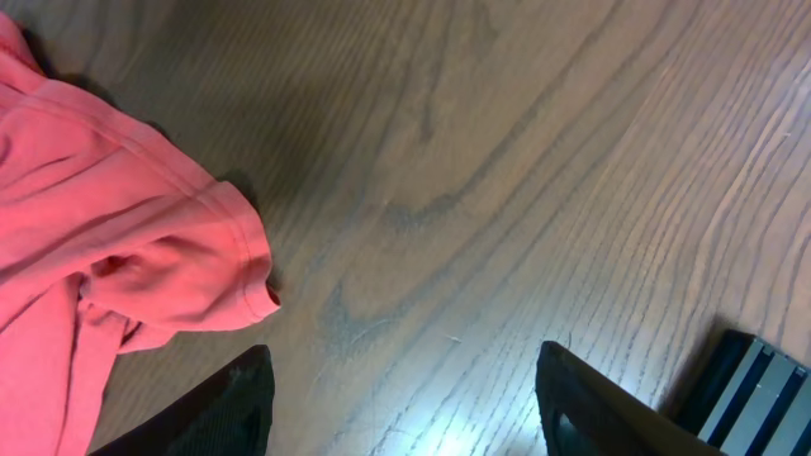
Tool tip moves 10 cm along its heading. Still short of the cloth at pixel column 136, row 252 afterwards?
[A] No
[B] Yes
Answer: B
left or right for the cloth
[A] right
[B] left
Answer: B
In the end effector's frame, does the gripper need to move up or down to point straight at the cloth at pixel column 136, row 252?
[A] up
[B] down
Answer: B
